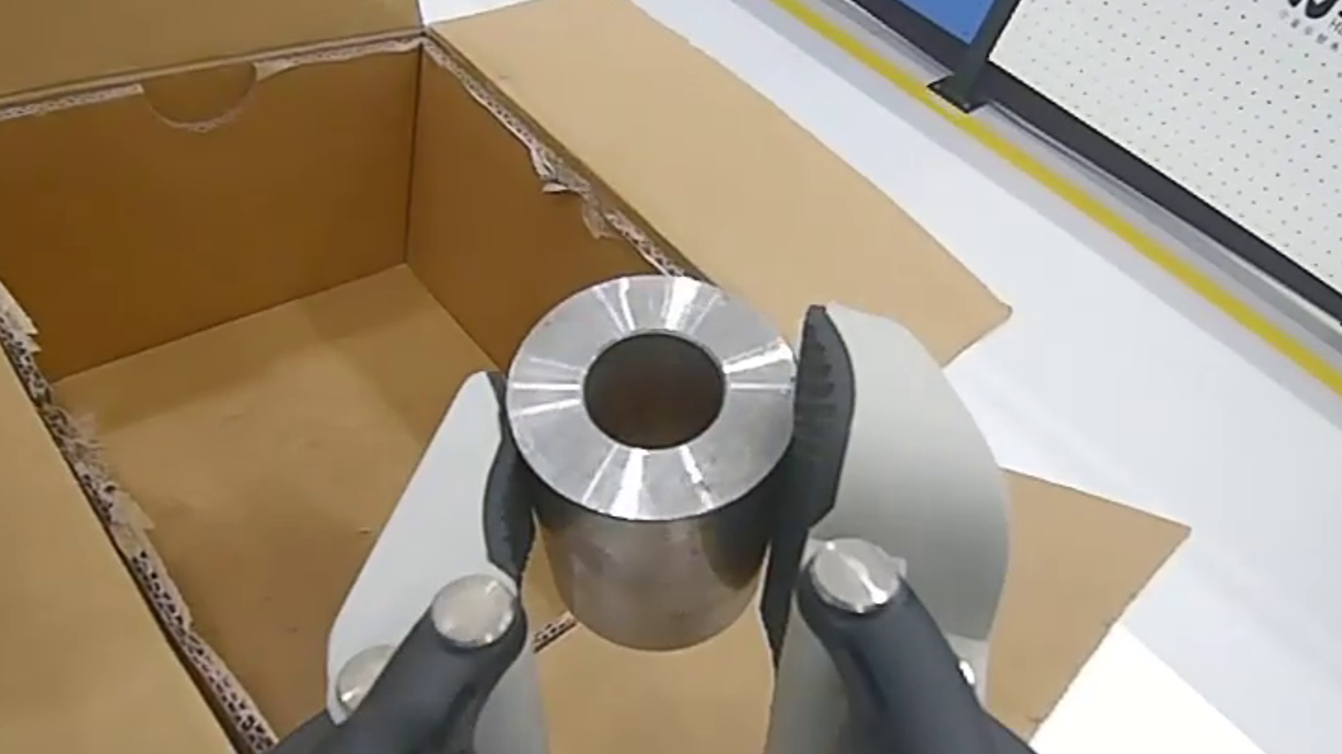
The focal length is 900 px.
- Give me a length estimate for the metal cylinder. I need it in meters. Roughly is fine. Return JSON.
- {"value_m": 0.05}
- I need the width of the metal cylinder. I need it in meters. Roughly is fine. Return JSON.
- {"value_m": 0.03}
